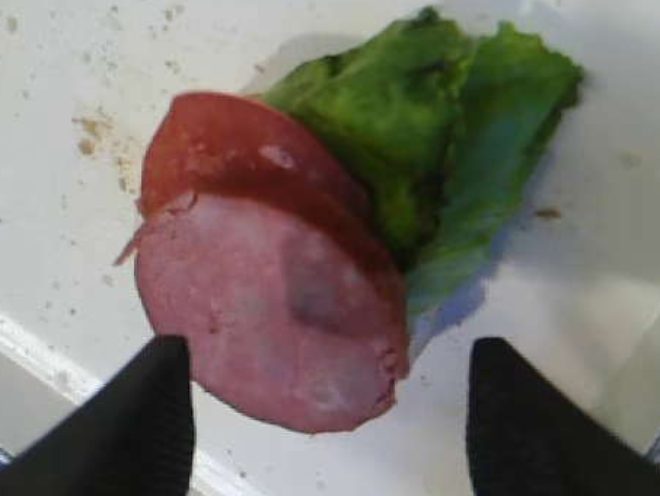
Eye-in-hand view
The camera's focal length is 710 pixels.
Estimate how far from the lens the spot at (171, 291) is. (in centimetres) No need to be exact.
About 16 centimetres

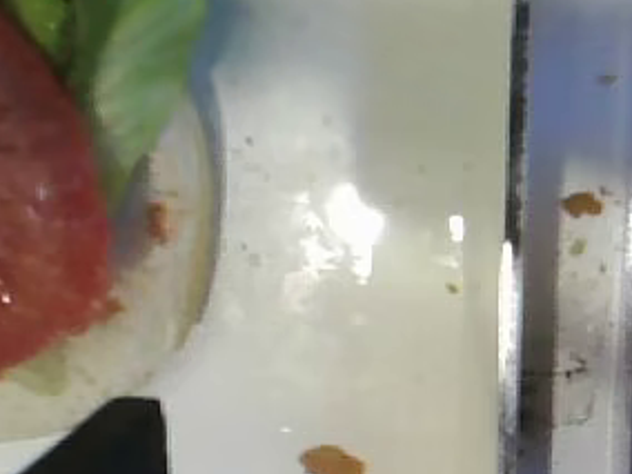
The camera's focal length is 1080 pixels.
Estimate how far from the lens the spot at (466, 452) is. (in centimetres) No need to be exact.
About 20 centimetres

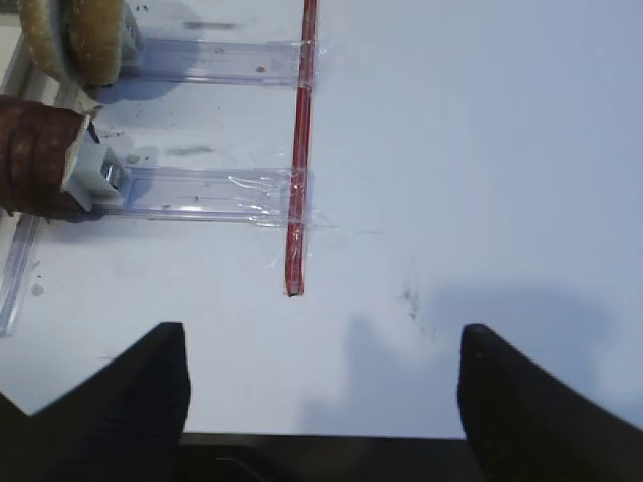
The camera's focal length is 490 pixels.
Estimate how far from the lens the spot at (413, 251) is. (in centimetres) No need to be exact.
About 30 centimetres

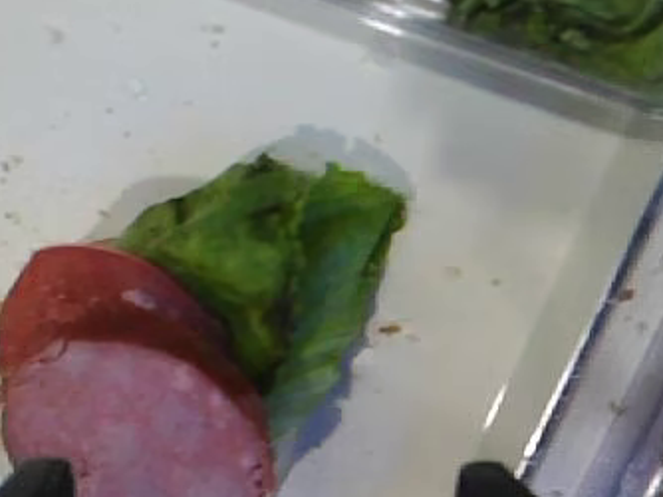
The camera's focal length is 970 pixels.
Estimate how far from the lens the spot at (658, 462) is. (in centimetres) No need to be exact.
About 24 centimetres

